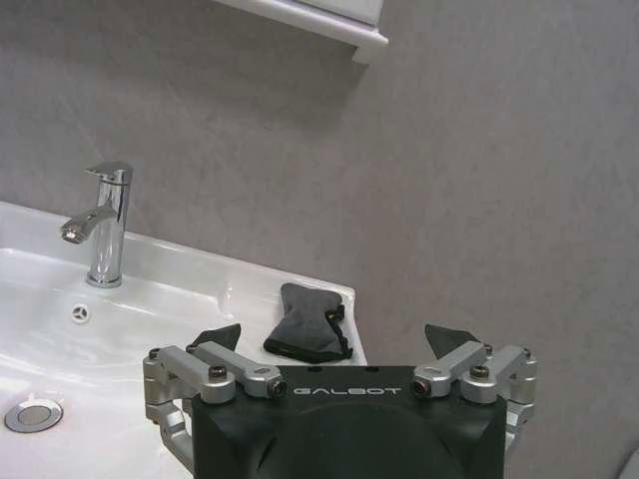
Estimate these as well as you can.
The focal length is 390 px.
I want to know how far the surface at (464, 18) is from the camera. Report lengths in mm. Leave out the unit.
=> 586
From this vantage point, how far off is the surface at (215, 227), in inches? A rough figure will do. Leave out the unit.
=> 26
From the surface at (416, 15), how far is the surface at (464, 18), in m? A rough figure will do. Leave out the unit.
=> 0.07
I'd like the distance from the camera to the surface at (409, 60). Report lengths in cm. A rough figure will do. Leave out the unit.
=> 60
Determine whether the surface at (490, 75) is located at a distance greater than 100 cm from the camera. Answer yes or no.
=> no
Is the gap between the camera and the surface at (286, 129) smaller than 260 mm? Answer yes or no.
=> no
